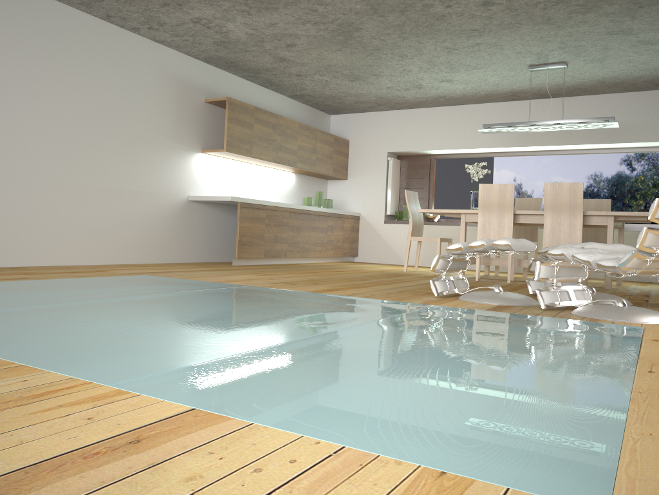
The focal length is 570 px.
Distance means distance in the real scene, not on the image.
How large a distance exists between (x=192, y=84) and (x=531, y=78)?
13.6ft

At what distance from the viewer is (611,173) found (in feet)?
25.9

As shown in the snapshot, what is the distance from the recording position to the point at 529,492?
35.6 inches

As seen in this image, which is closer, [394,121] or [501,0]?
[501,0]

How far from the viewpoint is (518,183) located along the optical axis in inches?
336

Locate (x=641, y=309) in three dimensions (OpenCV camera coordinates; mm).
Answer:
(1774, 450, 3240)

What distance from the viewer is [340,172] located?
9.27 meters

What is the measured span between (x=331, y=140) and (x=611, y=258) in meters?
6.04

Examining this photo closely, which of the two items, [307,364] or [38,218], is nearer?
[307,364]

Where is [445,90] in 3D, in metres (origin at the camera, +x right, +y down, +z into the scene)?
(1.58, -1.90, 7.77)

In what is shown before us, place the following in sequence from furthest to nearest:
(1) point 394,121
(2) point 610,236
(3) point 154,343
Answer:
(1) point 394,121 > (2) point 610,236 > (3) point 154,343

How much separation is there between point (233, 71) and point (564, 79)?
163 inches

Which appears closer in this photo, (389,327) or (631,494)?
(631,494)

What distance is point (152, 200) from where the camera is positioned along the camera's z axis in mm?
6344

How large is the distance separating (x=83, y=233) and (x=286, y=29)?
112 inches

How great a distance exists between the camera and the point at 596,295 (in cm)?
413

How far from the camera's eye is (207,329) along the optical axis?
7.43 feet

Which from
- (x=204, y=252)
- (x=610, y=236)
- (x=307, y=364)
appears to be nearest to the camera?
(x=307, y=364)

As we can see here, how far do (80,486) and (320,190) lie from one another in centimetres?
869

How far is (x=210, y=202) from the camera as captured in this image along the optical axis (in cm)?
697

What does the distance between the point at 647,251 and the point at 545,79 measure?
15.1 ft

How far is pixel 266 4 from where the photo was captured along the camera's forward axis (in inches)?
202

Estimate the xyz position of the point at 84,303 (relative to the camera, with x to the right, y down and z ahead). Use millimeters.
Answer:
(-1231, 366, 2869)
